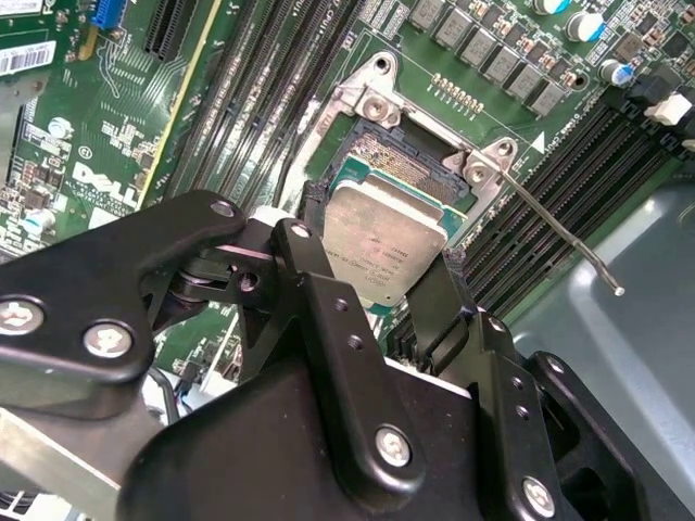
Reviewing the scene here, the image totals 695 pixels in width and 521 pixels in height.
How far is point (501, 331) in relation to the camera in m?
0.121

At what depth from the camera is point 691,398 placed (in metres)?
0.129

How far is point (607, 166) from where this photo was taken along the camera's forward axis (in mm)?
163

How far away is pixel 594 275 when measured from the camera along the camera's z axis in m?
0.184

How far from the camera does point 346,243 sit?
0.148 meters

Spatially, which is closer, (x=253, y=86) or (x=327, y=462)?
(x=327, y=462)

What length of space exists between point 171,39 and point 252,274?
86 mm

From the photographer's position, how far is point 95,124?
6.39 inches

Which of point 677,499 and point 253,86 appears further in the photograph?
point 253,86

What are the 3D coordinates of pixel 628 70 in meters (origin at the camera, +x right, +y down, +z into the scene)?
(0.093, -0.062, 0.140)

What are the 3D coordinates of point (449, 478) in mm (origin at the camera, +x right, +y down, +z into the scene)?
(17, 37, 71)

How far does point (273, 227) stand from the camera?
4.76 inches

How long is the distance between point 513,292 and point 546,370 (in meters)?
0.089

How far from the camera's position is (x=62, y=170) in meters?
0.172

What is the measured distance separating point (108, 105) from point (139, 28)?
3.1 cm

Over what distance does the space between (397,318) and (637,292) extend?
9.9 cm

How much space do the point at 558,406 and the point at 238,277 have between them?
0.281ft

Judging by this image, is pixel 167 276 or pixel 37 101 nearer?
pixel 167 276

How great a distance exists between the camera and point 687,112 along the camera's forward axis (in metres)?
0.137

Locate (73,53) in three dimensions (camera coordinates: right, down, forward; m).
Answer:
(-0.085, -0.064, 0.133)

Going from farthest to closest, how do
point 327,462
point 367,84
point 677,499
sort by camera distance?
point 367,84 > point 677,499 > point 327,462

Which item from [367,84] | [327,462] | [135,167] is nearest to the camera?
[327,462]

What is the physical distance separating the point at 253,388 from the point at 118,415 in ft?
0.064
